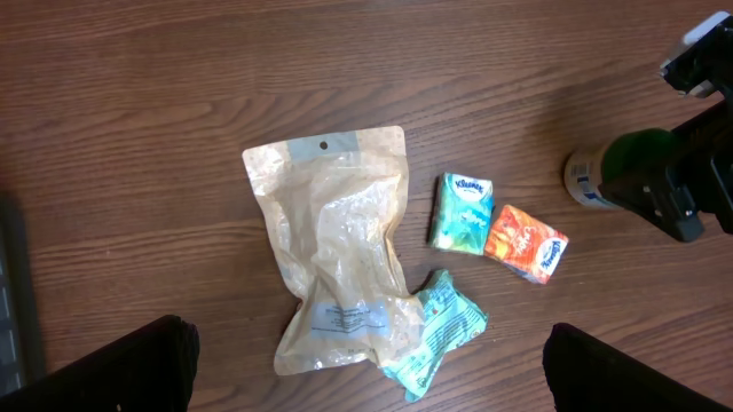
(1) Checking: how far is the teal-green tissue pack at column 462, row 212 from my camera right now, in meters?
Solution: Around 0.360 meters.
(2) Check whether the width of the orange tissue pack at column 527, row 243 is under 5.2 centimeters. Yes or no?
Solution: No.
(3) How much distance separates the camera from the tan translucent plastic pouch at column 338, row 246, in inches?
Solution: Around 13.1 inches.
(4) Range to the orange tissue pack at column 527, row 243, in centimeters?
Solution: Around 36.6 centimeters.
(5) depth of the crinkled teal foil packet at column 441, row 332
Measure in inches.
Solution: Around 13.9 inches.
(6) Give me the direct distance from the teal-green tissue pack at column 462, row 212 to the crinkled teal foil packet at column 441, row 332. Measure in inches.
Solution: Around 4.6 inches.
